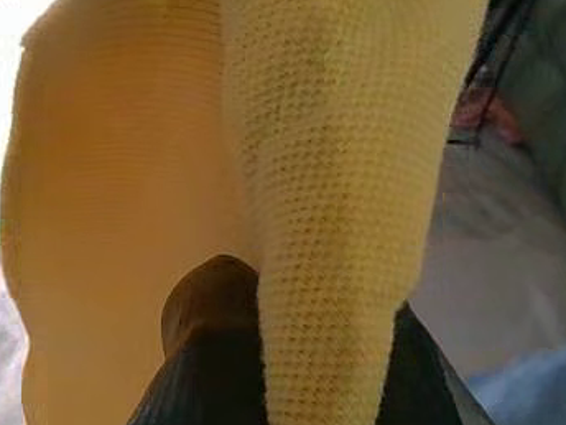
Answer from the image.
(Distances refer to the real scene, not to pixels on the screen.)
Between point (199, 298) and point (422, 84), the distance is 0.03 m.
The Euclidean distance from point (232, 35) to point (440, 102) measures 0.02 m.
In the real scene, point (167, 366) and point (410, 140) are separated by 0.03 m, point to point.
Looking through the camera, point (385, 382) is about 0.06 m away.
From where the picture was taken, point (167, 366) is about 0.06 m away.
